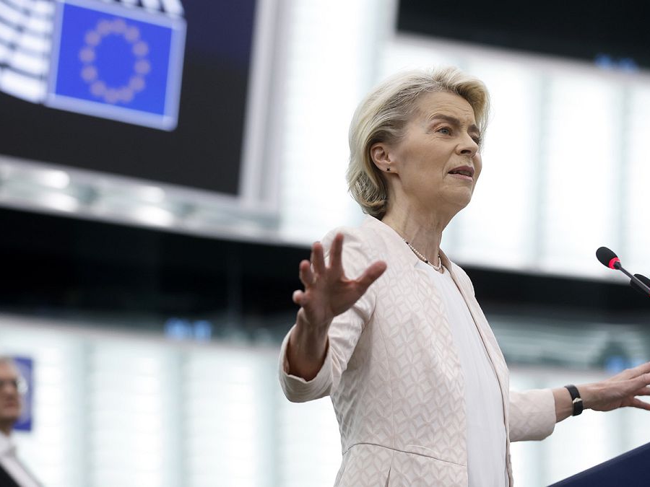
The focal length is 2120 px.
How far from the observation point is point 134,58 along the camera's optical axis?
34.8ft

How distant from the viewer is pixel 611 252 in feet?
13.6

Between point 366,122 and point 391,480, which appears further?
point 366,122

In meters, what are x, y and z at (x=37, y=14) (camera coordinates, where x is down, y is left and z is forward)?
(-1.10, 1.38, 10.11)

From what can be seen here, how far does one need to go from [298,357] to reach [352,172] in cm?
92

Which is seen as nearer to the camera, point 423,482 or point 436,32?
point 423,482

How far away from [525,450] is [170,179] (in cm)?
294

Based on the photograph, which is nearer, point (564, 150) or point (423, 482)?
point (423, 482)

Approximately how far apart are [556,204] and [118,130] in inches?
162

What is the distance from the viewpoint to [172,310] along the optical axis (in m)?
12.9

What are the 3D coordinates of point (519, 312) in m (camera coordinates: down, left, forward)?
(0.43, -1.21, 13.22)

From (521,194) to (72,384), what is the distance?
4067 millimetres

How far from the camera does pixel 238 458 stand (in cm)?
1133

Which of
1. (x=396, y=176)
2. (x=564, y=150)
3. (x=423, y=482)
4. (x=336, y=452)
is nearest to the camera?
(x=423, y=482)

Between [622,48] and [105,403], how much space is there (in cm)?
576

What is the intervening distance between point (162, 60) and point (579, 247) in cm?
399

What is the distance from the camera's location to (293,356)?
9.11 ft

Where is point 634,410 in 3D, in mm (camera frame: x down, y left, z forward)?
(1020, -1884, 12923)

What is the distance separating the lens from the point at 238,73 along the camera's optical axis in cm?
1114

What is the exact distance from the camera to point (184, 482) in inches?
435

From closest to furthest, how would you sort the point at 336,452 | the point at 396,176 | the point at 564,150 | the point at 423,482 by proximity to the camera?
the point at 423,482 < the point at 396,176 < the point at 336,452 < the point at 564,150

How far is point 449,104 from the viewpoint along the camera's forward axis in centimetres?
355

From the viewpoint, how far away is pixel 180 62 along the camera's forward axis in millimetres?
10810
